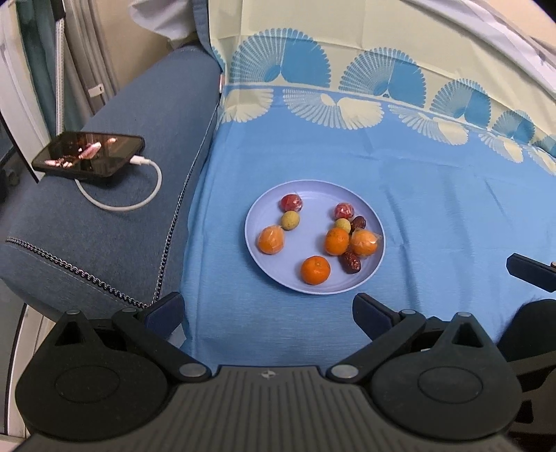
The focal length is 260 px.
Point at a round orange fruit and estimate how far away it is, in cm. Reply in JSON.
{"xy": [271, 239], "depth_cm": 34.1}
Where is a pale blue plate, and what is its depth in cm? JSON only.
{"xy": [321, 196], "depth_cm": 41.6}
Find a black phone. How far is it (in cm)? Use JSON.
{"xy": [82, 156], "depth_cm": 23.2}
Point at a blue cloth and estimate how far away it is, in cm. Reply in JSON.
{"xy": [454, 209], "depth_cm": 41.1}
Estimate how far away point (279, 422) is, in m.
0.043
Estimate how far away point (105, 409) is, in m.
0.038
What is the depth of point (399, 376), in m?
0.053
